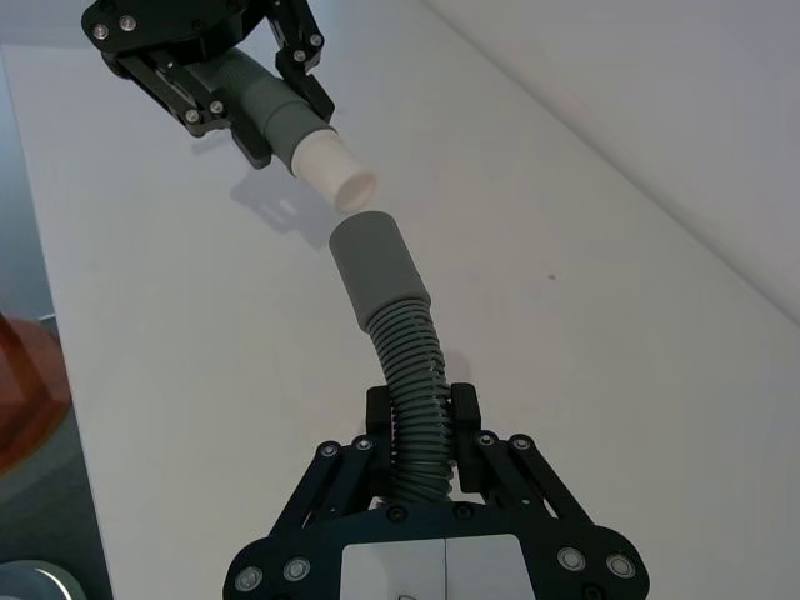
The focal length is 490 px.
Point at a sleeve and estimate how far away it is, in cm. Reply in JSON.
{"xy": [335, 170], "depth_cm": 19.1}
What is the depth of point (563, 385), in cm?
31.8
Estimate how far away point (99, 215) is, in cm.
35.6
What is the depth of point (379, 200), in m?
0.389
